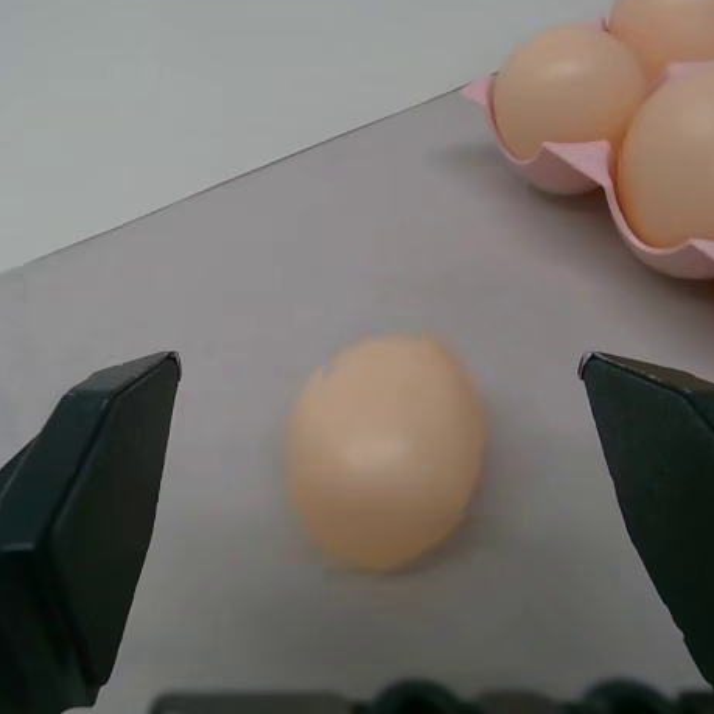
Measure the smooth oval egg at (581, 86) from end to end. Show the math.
Real span: about 3.9 cm
Edges: (492, 100), (643, 77)
Apparent span = sqrt((643 - 492)^2 + (100 - 77)^2) = 153 px
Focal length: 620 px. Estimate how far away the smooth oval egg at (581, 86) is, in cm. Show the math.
Distance from the camera = focal length * real span / apparent span = 620 * 3.9 / 153 = 15.8 cm
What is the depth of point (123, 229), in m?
0.206
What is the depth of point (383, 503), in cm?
11.5
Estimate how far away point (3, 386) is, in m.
0.171
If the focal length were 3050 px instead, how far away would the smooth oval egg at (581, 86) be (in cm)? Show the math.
Distance from the camera = focal length * real span / apparent span = 3050 * 3.9 / 153 = 77.7 cm
